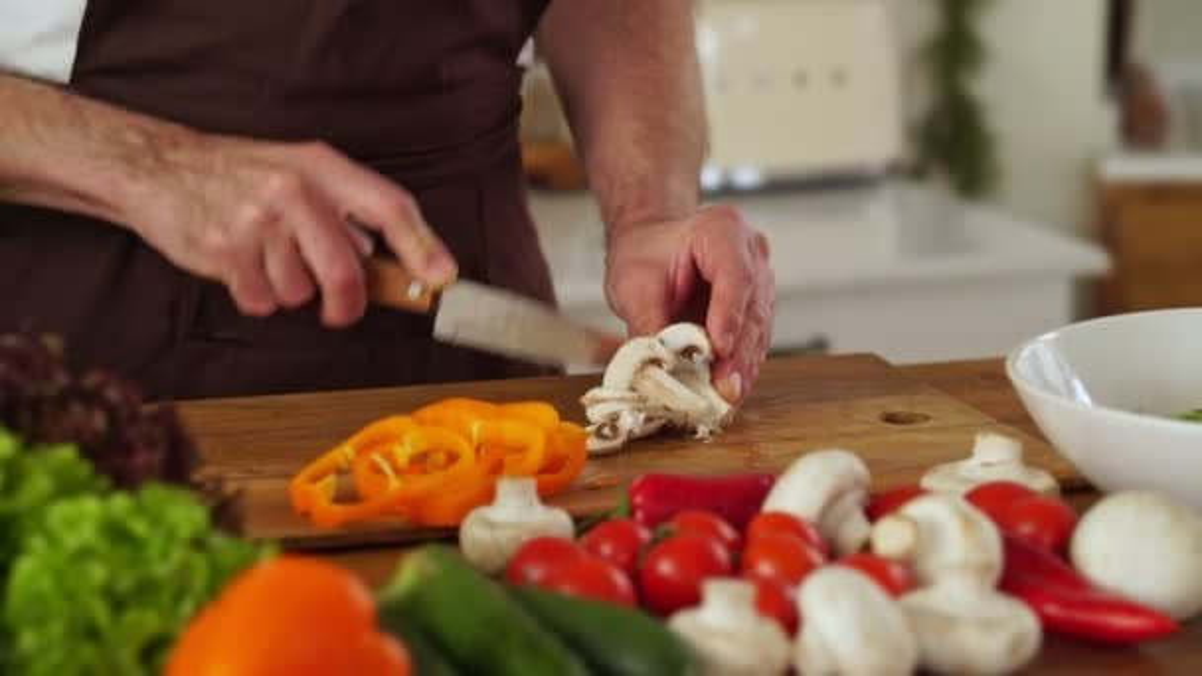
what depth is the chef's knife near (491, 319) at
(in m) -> around 1.60 metres
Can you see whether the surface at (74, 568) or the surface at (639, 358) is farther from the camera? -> the surface at (639, 358)
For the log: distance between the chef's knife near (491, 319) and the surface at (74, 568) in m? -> around 0.53 metres
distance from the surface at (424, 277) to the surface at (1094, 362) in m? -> around 0.36 metres
